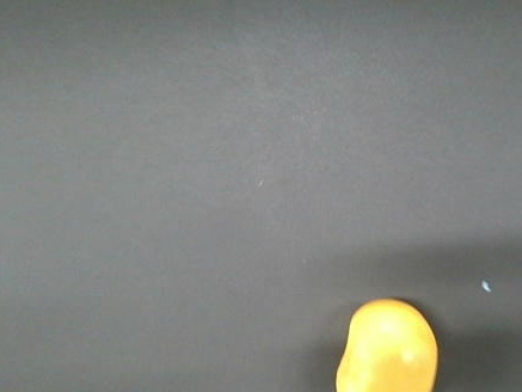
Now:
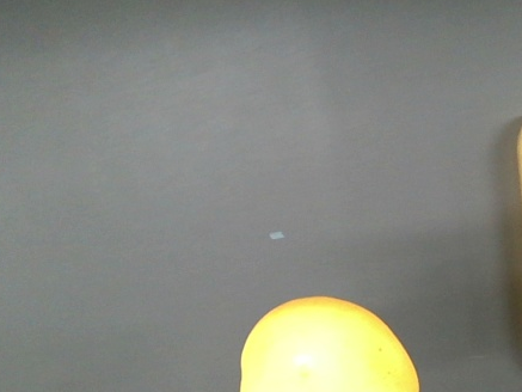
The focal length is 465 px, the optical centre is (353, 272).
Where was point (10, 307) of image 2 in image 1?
[132, 350]
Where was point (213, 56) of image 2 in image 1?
[442, 49]
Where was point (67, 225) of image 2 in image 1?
[219, 253]
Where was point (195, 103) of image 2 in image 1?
[409, 109]
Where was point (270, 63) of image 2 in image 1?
[517, 64]
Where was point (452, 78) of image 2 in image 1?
out of view
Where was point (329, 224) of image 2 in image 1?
out of view
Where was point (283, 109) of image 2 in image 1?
out of view
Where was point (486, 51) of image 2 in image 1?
out of view
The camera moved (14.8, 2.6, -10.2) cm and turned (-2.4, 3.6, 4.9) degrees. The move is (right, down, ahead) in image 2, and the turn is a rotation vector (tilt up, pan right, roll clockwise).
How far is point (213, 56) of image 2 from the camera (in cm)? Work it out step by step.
Same point in image 1: (442, 49)
Lens distortion: small
Without the rotation = (442, 49) rotated by (2.4, -3.6, -4.9) degrees = (393, 21)
Disparity in x = 393 - 213 = 180 px
Pixels from centre = 393 - 353 = 40 px
Depth = (focal length * move right - pixels from centre * move ahead) / disparity = (465 * 14.8 - 40 * (-10.2)) / 180 = (6882 - (-408)) / 180 = 7290 / 180 = 40.5 cm
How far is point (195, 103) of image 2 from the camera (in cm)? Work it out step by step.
Same point in image 1: (409, 109)
Lens distortion: small
Without the rotation = (409, 109) rotated by (2.4, -3.6, -4.9) degrees = (365, 85)
Disparity in x = 365 - 195 = 170 px
Pixels from centre = 365 - 353 = 12 px
Depth = (focal length * move right - pixels from centre * move ahead) / disparity = (465 * 14.8 - 12 * (-10.2)) / 170 = (6882 - (-122.4)) / 170 = 7004.4 / 170 = 41.2 cm
